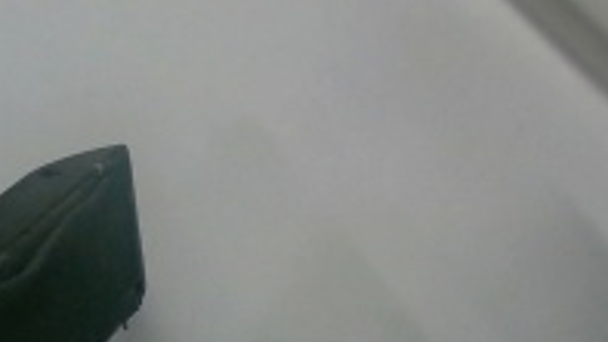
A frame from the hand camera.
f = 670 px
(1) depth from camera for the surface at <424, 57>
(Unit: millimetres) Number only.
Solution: 144
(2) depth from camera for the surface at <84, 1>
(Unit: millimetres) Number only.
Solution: 156
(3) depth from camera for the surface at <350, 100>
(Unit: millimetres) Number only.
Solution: 142
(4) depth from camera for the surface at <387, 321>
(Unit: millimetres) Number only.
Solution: 125
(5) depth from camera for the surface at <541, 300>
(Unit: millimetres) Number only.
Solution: 124
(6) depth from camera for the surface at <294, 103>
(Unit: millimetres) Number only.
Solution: 143
